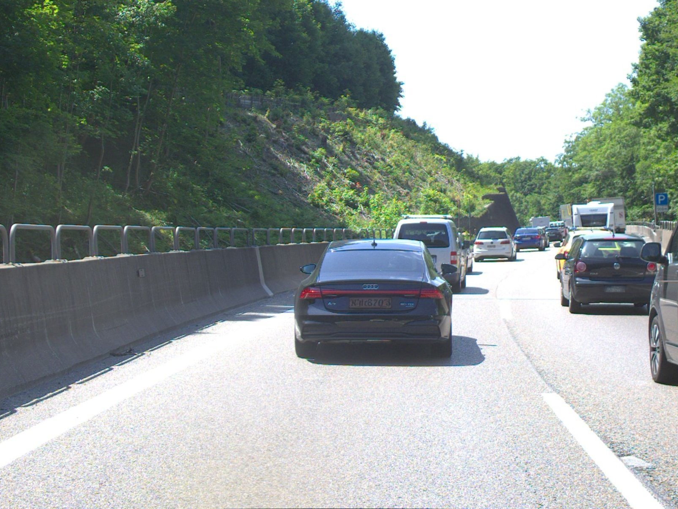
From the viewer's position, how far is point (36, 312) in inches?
566

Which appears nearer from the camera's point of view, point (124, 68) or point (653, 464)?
point (653, 464)

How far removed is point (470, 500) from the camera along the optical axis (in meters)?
8.13

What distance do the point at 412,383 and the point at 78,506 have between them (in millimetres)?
6990

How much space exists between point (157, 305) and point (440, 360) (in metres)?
5.15

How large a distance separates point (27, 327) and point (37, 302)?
0.57 m

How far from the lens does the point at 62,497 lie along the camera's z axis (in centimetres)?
810

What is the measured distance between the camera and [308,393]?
13.4m

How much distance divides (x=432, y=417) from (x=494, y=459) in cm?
213

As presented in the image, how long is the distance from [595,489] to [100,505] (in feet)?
9.35

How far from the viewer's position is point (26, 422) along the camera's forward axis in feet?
36.5

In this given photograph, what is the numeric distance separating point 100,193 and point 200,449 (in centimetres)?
5868

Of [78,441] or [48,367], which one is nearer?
[78,441]

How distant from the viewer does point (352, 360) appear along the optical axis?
16.9 metres

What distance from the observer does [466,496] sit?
8.15 metres

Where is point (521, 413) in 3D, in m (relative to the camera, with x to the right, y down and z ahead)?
(1.50, 1.30, 11.99)

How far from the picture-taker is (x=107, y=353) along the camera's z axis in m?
16.6

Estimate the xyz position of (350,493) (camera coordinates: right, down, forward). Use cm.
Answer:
(7, 135, 825)

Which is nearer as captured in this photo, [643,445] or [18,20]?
[643,445]

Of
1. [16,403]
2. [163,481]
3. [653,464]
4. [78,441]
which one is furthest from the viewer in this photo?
[16,403]

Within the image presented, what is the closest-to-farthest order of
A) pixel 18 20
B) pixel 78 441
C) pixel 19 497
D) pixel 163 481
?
pixel 19 497
pixel 163 481
pixel 78 441
pixel 18 20

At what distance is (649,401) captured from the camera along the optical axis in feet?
42.3

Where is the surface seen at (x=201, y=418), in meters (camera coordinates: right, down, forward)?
(-1.09, 1.30, 11.55)
